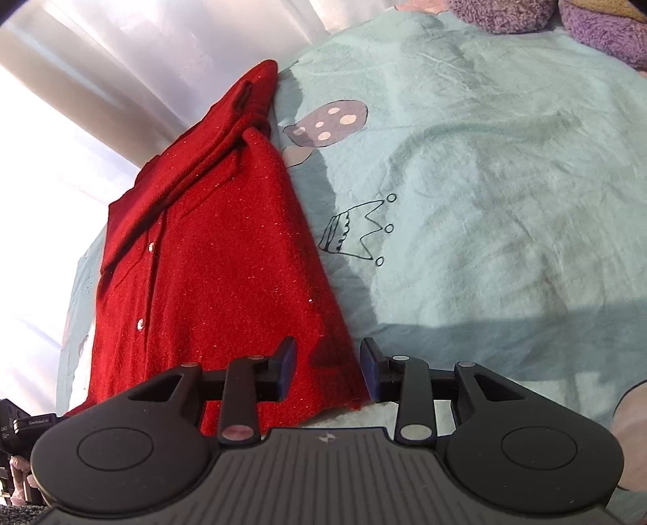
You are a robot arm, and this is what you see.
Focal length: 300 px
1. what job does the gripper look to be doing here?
It looks to be folding or handling a piece of clothing on a bed.
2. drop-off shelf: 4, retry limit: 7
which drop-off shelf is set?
Shelf 4
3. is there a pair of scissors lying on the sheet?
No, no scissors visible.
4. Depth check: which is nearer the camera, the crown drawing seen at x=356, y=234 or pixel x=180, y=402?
pixel x=180, y=402
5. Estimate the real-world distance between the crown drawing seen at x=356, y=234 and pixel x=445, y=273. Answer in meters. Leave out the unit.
0.073
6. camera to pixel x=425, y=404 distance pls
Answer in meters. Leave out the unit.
0.068
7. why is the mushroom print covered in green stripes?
The mushroom print has pale spots on its cap, not green stripes.
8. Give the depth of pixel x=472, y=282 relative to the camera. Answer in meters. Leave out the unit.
0.147
